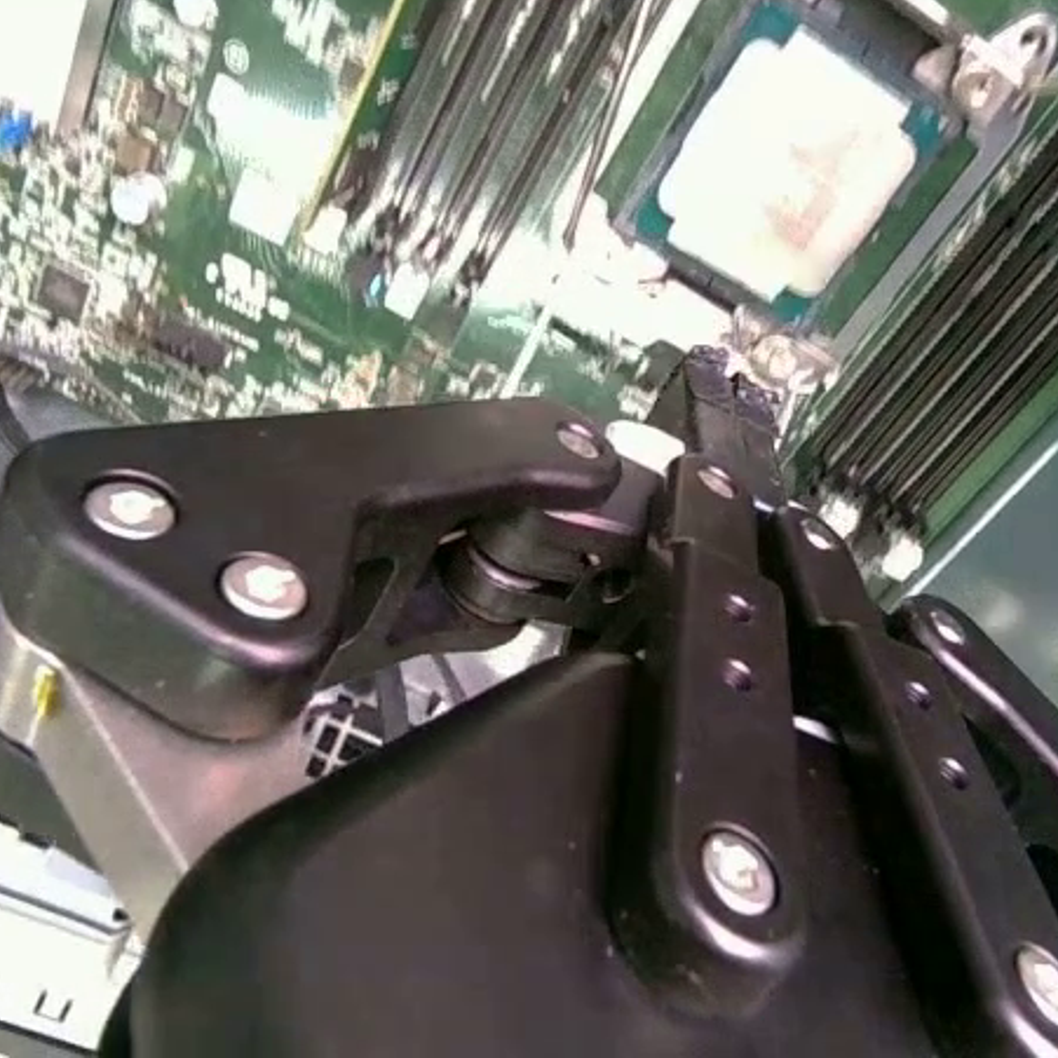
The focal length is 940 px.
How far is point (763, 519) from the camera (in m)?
0.13
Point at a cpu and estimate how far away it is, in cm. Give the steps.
Pixel: (791, 156)
Edge pixels: (719, 271), (854, 68)
Apparent size = √((854 - 719)² + (271 - 68)²) = 244 px
Real size ≈ 4.8 cm
Depth = focal length · real size / apparent size = 940 · 4.8 / 244 = 18.5 cm
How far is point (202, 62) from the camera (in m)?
0.20
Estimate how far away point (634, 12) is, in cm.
18.4
